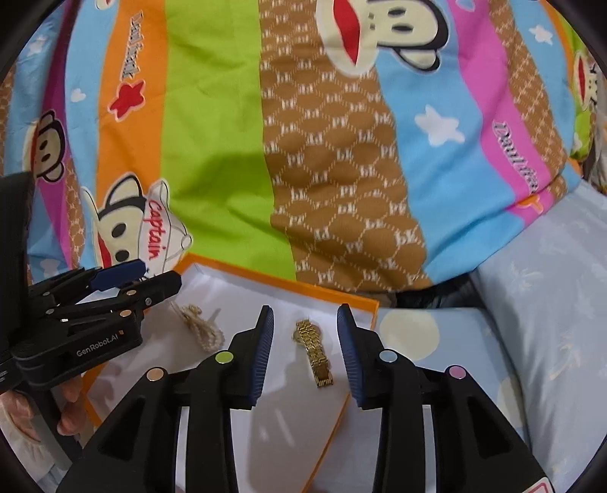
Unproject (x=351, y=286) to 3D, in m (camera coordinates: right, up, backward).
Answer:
(0.049, -0.032, -0.239)

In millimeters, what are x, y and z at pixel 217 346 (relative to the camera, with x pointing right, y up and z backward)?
(-74, -77, -178)

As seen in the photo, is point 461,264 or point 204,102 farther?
point 204,102

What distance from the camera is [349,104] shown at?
8.61 inches

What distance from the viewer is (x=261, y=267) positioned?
260 millimetres

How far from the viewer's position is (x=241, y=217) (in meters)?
0.265

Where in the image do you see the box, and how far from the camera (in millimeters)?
[288,284], 198 millimeters

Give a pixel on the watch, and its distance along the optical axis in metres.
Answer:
[312,352], 0.163 metres

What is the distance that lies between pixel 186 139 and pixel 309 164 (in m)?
0.157

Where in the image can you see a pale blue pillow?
(549,303)

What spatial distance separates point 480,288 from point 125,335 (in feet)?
0.887

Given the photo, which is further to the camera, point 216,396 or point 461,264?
point 461,264

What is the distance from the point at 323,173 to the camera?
231mm

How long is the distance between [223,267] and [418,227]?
0.187 m

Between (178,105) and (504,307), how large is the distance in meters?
0.420

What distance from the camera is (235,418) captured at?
5.26 inches

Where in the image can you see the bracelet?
(200, 325)

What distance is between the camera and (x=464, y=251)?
0.179 meters

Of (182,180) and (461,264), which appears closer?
(461,264)

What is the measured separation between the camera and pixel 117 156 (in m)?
0.237

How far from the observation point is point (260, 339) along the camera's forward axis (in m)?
0.089
